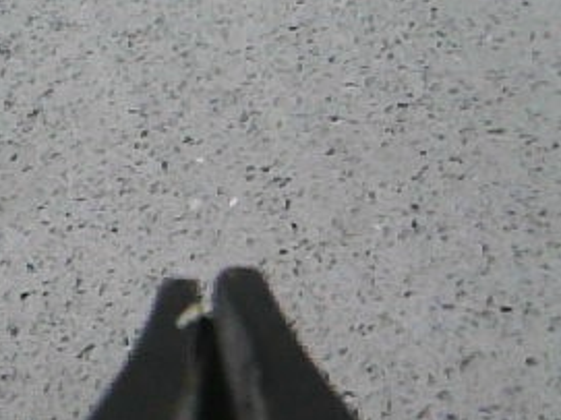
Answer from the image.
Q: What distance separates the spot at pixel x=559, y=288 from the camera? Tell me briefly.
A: 0.265 m or so.
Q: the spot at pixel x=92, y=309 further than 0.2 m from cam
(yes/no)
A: yes
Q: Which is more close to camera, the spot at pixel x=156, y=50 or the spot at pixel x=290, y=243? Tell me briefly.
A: Going with the spot at pixel x=290, y=243.
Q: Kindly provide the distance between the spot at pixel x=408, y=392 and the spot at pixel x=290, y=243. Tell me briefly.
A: Approximately 0.053 m.
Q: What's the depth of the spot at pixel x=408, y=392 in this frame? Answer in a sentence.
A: The spot at pixel x=408, y=392 sits about 0.257 m away.
